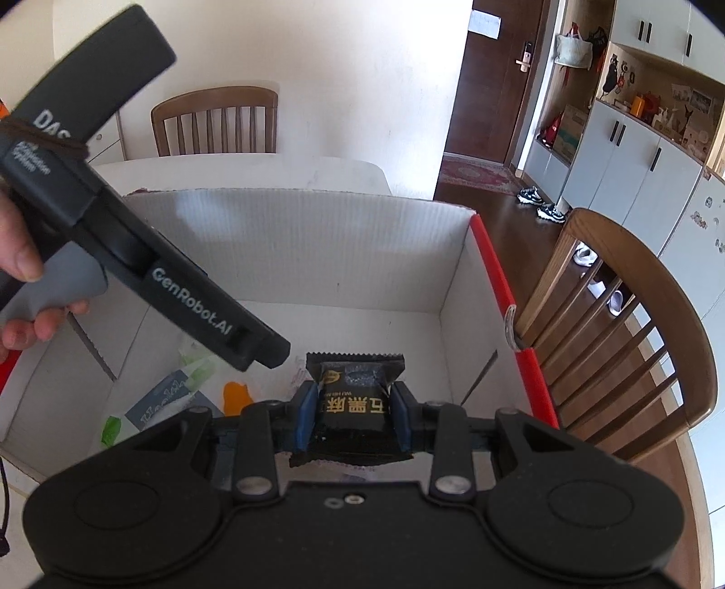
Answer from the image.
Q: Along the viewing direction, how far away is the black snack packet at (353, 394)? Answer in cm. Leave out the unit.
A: 13.5
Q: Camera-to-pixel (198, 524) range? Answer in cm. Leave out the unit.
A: 4.2
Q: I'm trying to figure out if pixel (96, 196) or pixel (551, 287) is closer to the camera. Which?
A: pixel (96, 196)
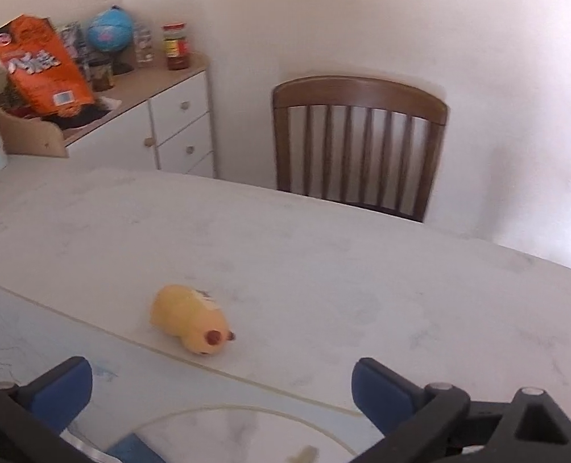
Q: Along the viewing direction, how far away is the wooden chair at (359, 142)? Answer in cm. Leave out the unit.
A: 112.5
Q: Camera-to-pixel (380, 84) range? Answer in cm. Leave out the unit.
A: 100.5
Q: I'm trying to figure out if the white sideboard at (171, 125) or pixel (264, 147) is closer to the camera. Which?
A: white sideboard at (171, 125)
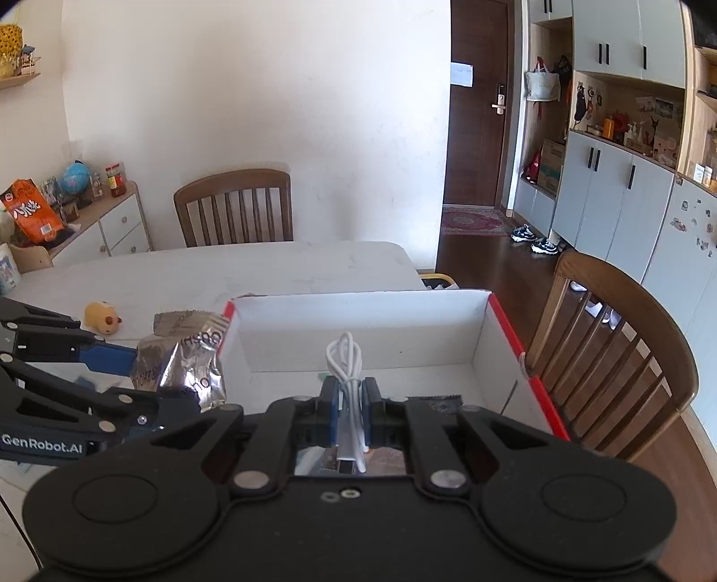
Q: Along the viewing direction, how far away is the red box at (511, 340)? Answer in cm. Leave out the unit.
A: 27.9
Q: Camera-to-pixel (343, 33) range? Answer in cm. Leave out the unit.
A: 87.9
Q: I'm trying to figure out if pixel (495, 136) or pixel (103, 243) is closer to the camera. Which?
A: pixel (103, 243)
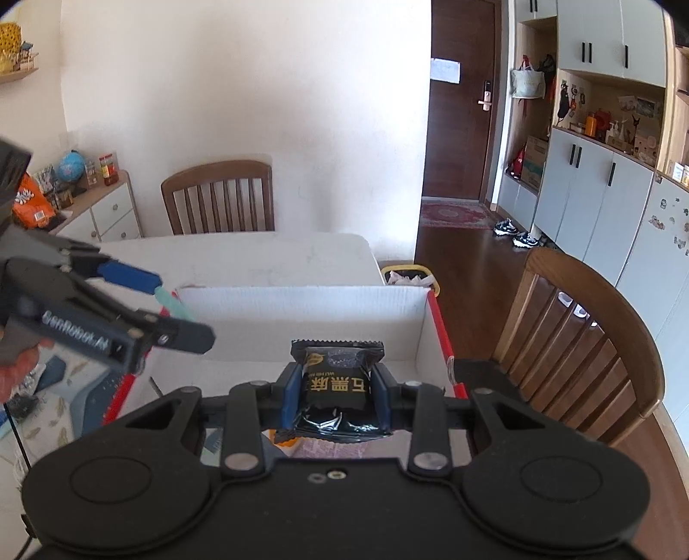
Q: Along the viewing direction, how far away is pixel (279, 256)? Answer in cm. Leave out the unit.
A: 58.3
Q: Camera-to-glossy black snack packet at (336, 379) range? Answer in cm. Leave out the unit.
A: 13.3
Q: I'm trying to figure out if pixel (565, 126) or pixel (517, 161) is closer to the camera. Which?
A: pixel (565, 126)
